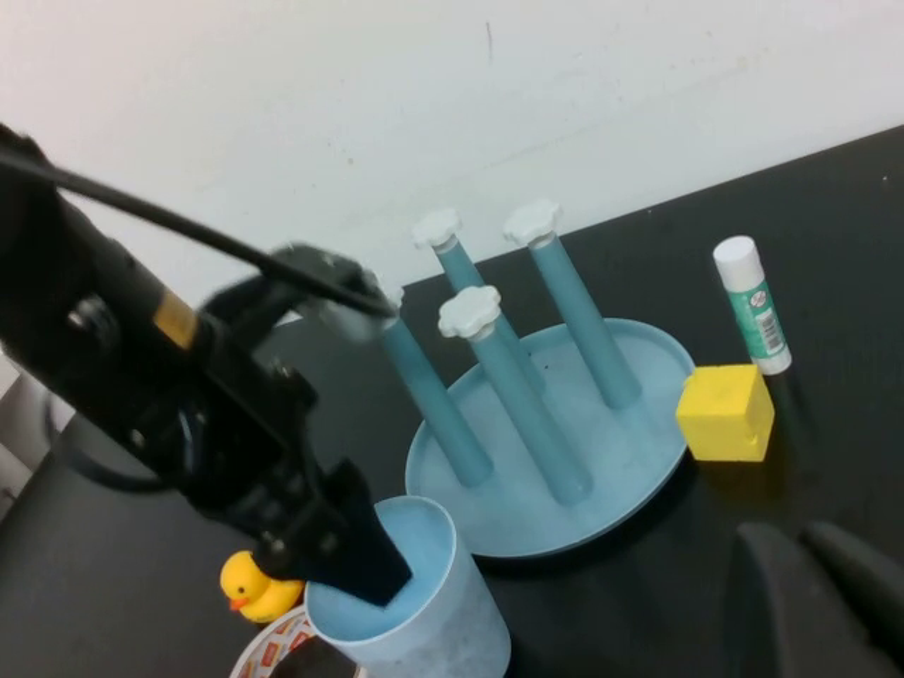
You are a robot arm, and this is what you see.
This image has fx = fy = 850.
> Which way, right or left, should you tell someone standing behind the camera and facing the same way to turn so the yellow cube near [726, 413] is straight ahead?
right
> To make the yellow cube near [726, 413]'s bounding box enclose the cup as well, do you extend it on the right or left side?
left
> Rotating the picture 90 degrees counterclockwise, which would sit farther left, the cup or the yellow cube near [726, 413]?
the yellow cube
